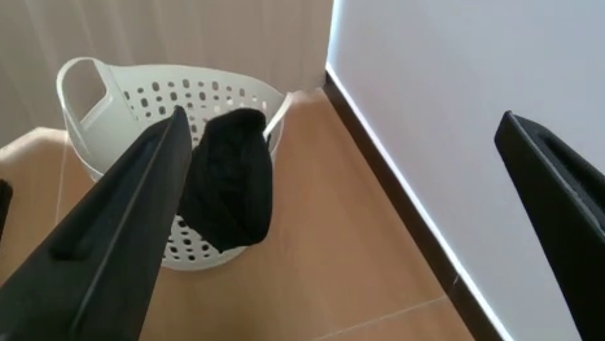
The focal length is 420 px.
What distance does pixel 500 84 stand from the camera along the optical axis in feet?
2.281

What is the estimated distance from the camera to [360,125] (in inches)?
50.07

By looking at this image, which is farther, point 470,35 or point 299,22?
point 299,22

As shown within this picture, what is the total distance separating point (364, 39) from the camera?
3.761ft

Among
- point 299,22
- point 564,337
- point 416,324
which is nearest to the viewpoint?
point 564,337

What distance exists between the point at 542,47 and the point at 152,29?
37.62 inches

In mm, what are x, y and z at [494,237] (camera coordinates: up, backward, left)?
(-128, -794, -366)

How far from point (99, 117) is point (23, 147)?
19.92 inches

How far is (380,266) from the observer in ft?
3.395

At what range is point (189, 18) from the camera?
115.1 centimetres

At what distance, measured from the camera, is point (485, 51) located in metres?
0.716

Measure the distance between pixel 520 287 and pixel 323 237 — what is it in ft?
1.562

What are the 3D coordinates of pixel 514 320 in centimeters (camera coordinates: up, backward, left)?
(-28.1, -78.4, -39.8)

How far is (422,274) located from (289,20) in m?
0.816

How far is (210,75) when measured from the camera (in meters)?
1.006

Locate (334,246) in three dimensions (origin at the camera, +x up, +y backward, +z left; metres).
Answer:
(-0.192, -1.068, -0.083)

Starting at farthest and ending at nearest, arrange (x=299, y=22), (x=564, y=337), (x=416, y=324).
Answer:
1. (x=299, y=22)
2. (x=416, y=324)
3. (x=564, y=337)

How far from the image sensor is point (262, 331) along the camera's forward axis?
2.977ft

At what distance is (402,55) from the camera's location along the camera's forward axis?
0.978m

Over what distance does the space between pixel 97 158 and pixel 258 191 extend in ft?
1.326

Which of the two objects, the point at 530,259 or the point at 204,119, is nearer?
the point at 530,259

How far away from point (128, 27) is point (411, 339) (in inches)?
40.76

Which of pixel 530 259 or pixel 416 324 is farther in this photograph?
pixel 416 324
